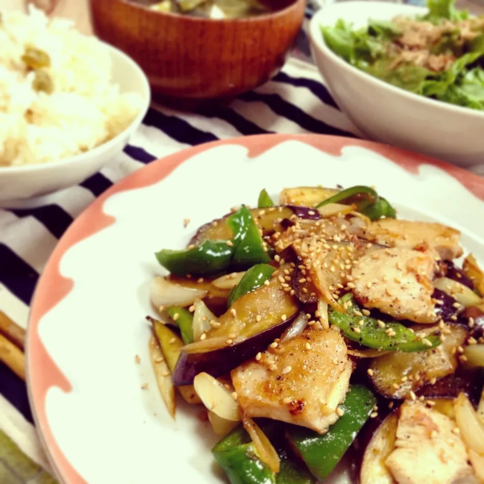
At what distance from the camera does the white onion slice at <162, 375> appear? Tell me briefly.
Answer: Estimated at 32.9cm.
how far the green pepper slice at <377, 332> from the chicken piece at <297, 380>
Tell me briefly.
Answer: Approximately 4.3cm.
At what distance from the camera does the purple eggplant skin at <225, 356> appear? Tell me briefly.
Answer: It's about 31.7cm away.
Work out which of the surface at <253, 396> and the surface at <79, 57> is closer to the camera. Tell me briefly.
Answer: The surface at <253, 396> is closest.
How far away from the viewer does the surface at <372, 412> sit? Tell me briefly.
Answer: Its depth is about 32.5cm.
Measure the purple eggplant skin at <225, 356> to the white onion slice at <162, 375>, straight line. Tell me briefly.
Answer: The distance is about 3.1cm.
